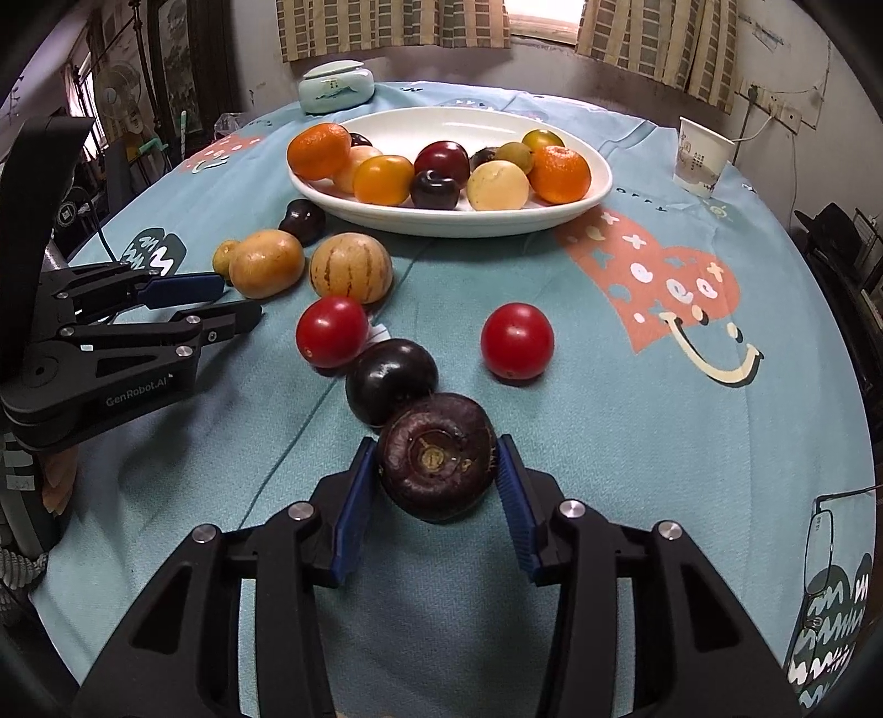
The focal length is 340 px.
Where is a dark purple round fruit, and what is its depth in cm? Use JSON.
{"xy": [436, 447], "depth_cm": 10.7}
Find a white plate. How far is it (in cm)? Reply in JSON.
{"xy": [403, 133], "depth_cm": 29.9}
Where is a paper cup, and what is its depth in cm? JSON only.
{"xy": [691, 175], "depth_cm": 25.9}
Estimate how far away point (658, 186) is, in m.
0.26
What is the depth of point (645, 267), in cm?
18.8
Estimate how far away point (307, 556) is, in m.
0.06
